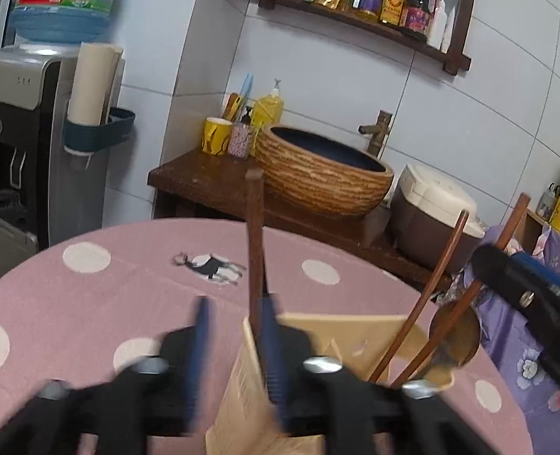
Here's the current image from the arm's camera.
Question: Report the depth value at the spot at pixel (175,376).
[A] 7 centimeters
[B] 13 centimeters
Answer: A

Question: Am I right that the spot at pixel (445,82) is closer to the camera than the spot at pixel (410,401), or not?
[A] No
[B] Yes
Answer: A

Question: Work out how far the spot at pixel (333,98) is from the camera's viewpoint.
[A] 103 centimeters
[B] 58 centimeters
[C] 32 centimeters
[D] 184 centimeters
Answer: A

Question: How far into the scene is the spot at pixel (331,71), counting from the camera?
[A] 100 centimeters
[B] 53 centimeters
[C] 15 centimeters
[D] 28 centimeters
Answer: A

